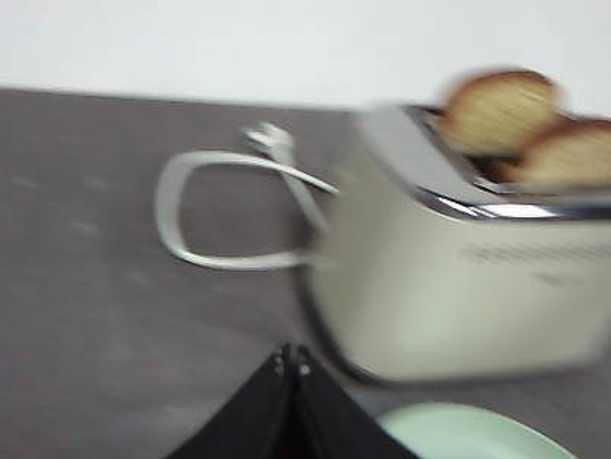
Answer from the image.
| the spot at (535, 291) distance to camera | 484 millimetres |
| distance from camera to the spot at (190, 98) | 864 millimetres |
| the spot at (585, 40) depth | 1030 millimetres |
